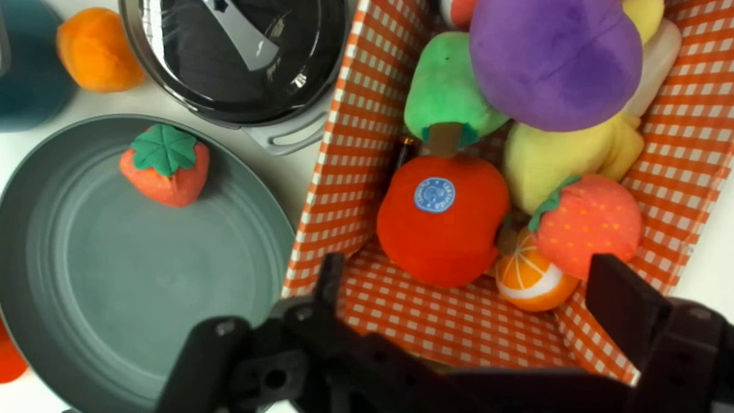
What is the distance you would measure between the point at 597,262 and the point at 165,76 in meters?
0.224

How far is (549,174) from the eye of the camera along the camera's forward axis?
0.251 meters

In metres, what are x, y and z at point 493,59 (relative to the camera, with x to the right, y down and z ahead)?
(0.055, -0.064, 0.195)

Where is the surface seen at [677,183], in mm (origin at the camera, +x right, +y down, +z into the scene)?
(150, -11, 213)

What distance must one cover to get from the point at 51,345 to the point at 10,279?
6.1 centimetres

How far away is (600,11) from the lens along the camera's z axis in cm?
17.3

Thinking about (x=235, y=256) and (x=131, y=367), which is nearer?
(x=235, y=256)

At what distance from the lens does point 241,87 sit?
23.9 centimetres

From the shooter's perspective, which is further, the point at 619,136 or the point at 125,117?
the point at 125,117

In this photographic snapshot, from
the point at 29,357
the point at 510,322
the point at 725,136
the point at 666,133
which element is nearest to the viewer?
the point at 725,136

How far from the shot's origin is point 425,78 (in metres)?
0.238

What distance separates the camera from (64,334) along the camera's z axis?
0.373 m

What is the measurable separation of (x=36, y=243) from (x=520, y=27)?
381 millimetres

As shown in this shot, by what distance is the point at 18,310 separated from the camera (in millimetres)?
360

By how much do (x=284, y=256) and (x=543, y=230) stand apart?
179mm

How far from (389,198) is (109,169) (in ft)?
0.737

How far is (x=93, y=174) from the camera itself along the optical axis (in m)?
0.349

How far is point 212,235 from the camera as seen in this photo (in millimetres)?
345

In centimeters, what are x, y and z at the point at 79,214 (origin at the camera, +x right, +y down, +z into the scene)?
(-22.7, 0.6, 36.0)

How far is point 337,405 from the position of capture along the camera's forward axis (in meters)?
0.097

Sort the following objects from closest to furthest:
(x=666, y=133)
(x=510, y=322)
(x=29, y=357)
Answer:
(x=666, y=133) < (x=510, y=322) < (x=29, y=357)

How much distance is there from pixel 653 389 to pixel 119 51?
1.105 feet

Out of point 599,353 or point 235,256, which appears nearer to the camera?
point 599,353
